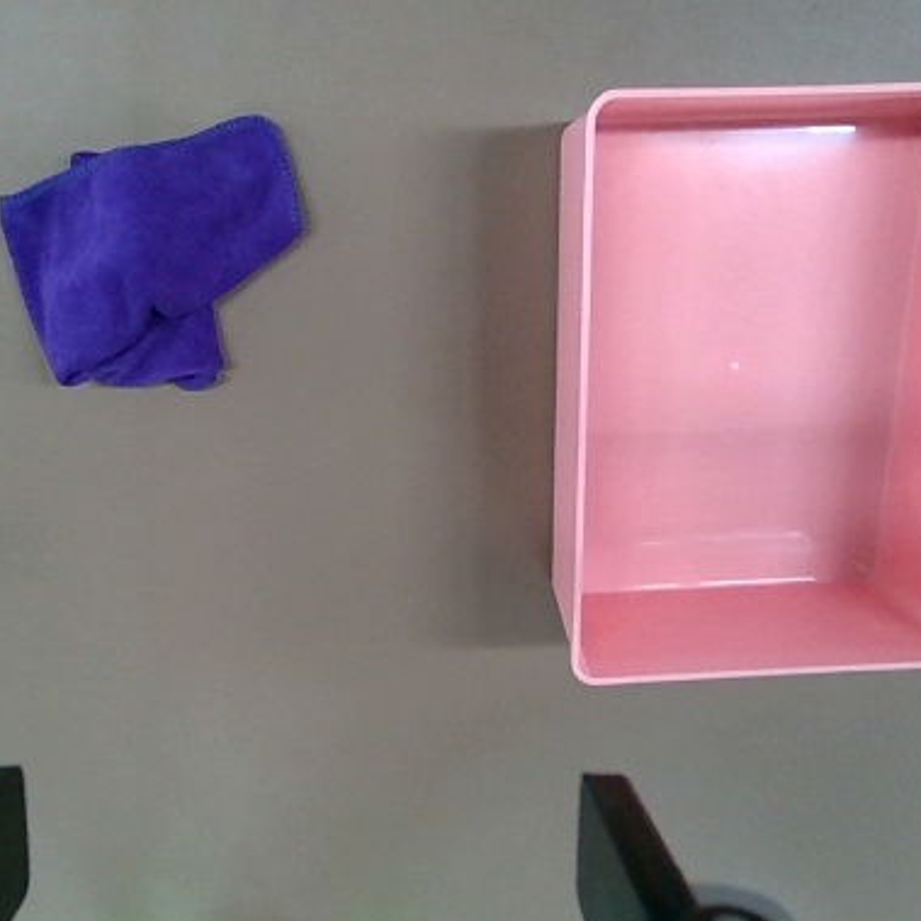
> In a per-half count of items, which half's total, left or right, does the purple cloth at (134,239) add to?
left
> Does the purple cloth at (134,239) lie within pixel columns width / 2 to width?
no
